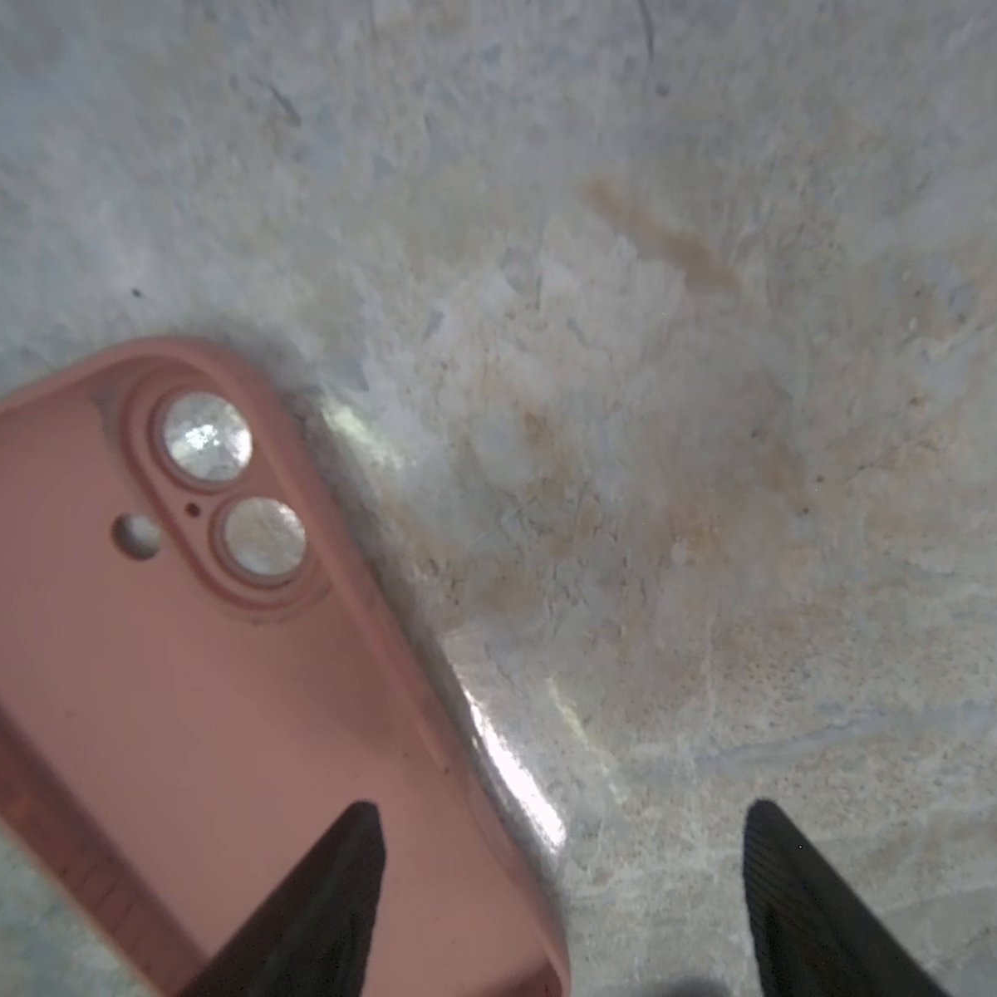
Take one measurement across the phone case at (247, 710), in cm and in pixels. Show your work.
Physical size ≈ 7.7 cm
Endpoints: (15, 834), (400, 630)
Apparent size = √((400 − 15)² + (834 − 630)²) = 436 px
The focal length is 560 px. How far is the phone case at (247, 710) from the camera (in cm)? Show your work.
Distance from the camera = focal length × physical size / apparent size = 560 × 7.7 / 436 = 9.9 cm
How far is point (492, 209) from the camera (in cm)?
8.8
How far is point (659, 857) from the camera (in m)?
0.127
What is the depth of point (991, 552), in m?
0.116
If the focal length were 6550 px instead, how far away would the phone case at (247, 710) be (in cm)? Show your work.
Distance from the camera = focal length × physical size / apparent size = 6550 × 7.7 / 436 = 115.7 cm
